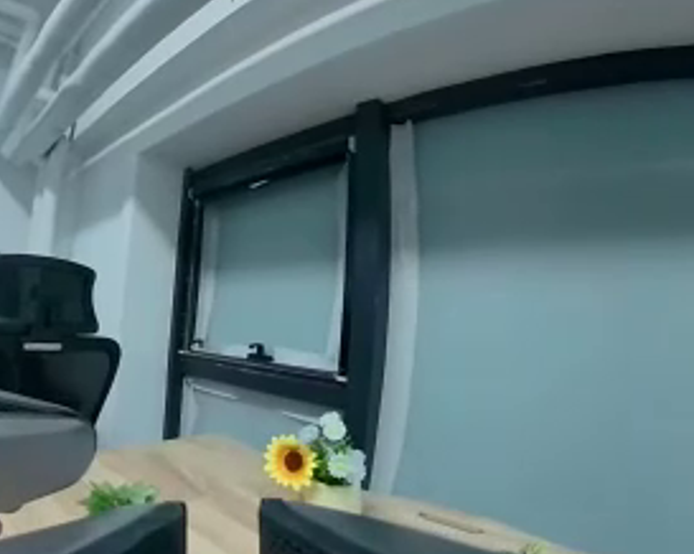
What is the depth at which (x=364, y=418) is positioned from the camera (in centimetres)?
106.7

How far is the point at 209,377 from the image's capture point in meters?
1.461

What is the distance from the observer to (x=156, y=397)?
147.2 cm

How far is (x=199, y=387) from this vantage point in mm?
1549

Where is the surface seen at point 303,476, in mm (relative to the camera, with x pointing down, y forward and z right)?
(317, 567, -55)

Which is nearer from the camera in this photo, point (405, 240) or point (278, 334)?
point (405, 240)

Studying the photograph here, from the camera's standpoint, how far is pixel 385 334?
3.766 ft

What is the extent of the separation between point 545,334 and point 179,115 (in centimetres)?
138.3

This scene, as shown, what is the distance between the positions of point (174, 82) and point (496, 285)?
1.311 m

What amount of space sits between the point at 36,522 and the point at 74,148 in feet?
6.705

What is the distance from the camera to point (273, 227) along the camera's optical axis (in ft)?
4.813

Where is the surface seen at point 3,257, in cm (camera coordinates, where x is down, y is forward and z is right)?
(-5.5, 56.7, -67.3)

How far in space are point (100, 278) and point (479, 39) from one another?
1.651 metres

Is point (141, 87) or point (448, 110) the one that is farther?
point (141, 87)

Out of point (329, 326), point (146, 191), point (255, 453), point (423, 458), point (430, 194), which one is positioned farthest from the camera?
point (146, 191)

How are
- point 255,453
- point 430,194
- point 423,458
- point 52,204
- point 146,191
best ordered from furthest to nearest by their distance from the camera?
point 52,204, point 146,191, point 430,194, point 423,458, point 255,453

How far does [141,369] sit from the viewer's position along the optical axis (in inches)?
55.57

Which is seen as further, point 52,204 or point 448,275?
point 52,204

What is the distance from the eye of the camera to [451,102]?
3.644ft

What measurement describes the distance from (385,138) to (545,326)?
0.693 m

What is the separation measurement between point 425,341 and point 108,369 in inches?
34.75

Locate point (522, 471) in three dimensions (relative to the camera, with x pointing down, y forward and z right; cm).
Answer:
(47.3, 92.8, 46.9)

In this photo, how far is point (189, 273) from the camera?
1.596 meters
